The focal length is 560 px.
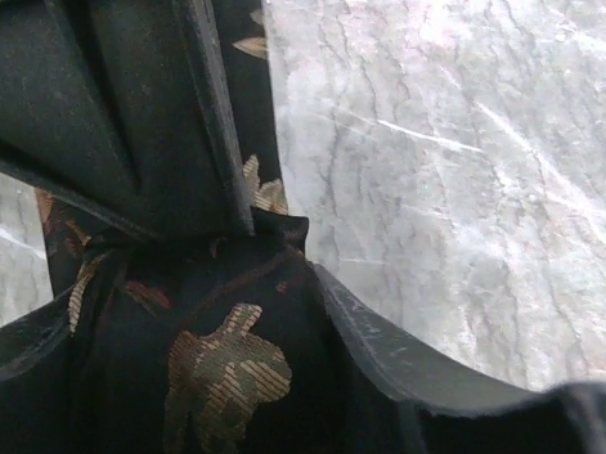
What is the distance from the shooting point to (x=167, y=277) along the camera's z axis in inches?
4.30

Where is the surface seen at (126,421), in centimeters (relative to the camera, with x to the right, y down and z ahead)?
(-3.2, 3.5, 9.8)

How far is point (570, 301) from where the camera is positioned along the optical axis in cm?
16.1

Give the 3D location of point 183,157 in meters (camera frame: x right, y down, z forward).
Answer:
(-0.025, -0.015, 0.114)

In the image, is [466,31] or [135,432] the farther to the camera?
[466,31]

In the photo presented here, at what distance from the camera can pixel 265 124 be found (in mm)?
163

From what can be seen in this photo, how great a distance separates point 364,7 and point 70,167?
11.1 cm

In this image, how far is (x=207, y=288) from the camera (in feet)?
0.357

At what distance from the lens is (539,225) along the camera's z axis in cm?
16.6

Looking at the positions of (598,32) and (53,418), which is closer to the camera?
(53,418)

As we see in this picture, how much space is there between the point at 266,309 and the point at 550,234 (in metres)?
0.097

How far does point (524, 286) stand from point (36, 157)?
0.428 feet

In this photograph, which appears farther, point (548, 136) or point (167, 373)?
point (548, 136)

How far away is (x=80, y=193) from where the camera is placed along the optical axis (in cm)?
11.6

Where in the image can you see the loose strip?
[243,13]

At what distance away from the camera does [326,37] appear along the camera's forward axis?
0.174 metres

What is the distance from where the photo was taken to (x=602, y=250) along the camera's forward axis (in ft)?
0.544
